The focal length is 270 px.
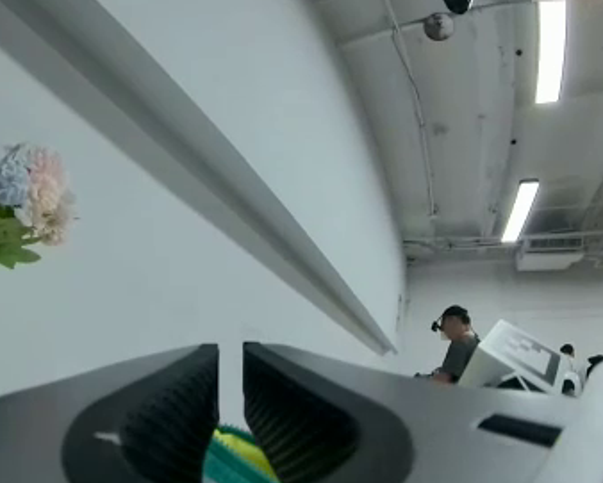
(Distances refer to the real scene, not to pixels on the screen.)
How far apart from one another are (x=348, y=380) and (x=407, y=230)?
14.691 ft

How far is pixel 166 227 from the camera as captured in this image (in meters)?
0.660

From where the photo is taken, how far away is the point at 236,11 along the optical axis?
708 mm

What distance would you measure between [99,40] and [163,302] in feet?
2.213

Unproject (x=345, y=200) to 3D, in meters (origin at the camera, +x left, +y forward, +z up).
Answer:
(-0.259, 1.603, 0.237)

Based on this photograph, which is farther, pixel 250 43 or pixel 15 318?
pixel 250 43

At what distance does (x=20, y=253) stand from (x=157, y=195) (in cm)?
47.0

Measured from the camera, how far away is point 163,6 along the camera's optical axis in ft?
1.458

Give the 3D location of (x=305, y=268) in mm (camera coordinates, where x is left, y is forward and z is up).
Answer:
(-25, 1452, -142)

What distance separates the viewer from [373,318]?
236.5 cm

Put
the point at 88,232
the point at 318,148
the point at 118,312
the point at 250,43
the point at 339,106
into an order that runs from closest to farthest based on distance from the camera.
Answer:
the point at 88,232 < the point at 118,312 < the point at 250,43 < the point at 318,148 < the point at 339,106

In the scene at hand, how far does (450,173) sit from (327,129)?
7.882 ft

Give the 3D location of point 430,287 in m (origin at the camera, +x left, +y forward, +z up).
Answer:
(-2.230, 4.655, -0.799)

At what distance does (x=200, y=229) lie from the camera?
2.546 feet

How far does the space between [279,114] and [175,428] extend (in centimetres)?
100.5

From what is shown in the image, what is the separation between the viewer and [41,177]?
0.172 meters

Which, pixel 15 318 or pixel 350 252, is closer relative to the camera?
pixel 15 318

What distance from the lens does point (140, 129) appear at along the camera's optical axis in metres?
0.565

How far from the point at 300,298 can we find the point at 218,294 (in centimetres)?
63.6

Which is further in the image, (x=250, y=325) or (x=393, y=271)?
(x=393, y=271)

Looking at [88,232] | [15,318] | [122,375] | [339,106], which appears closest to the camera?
[122,375]

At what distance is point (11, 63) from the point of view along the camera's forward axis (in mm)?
262

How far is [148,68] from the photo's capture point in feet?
1.512
